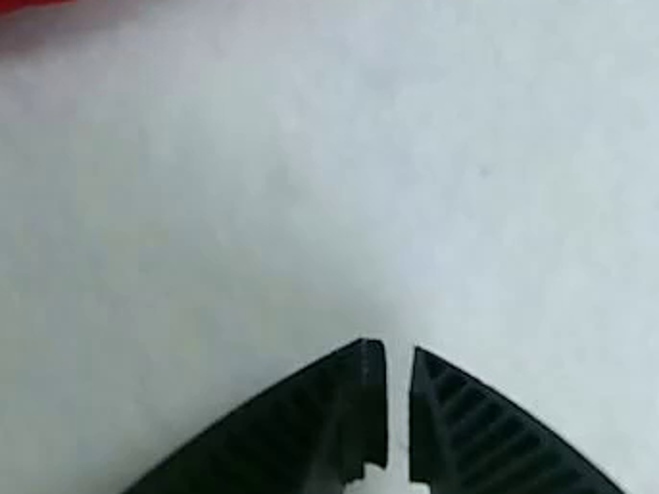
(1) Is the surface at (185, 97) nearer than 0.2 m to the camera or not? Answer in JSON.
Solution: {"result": true}
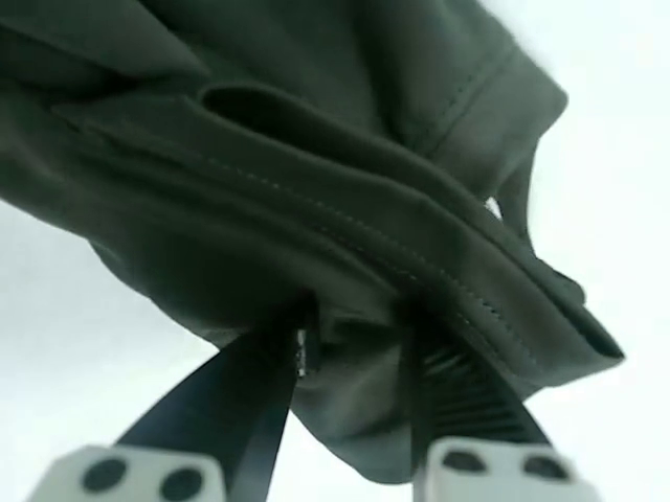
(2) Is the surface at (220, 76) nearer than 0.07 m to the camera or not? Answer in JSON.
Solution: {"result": false}
